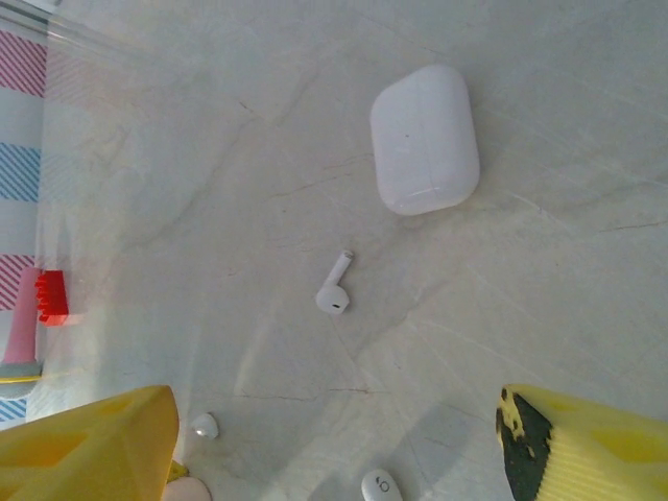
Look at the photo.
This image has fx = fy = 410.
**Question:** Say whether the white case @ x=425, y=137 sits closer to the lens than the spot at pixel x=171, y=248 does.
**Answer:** Yes.

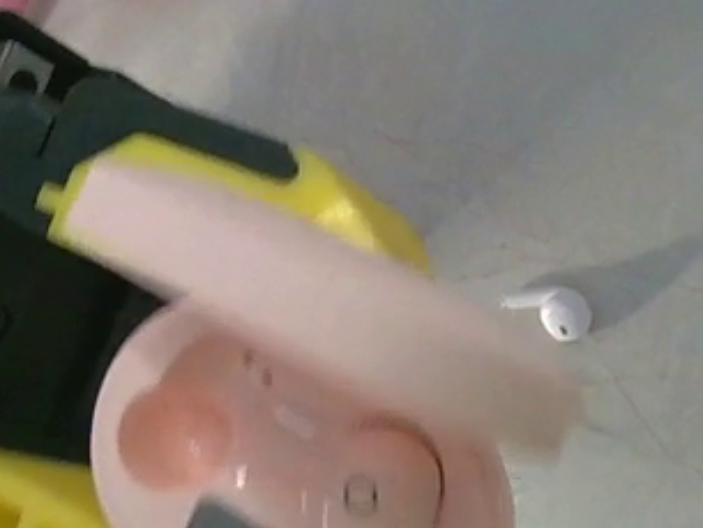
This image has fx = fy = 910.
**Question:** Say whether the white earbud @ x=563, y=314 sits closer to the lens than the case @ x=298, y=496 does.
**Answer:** No.

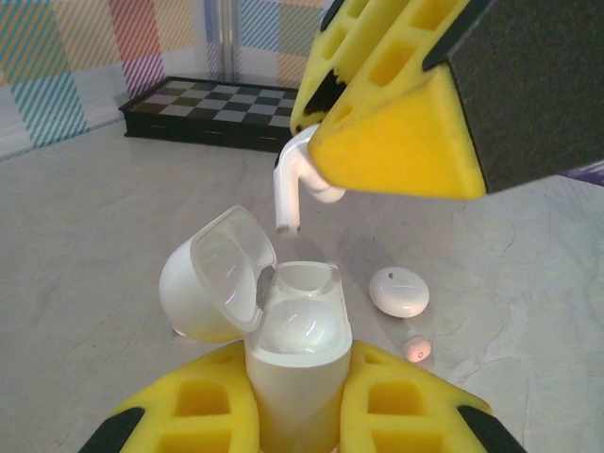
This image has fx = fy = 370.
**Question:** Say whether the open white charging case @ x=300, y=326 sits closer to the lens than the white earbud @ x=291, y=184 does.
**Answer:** Yes.

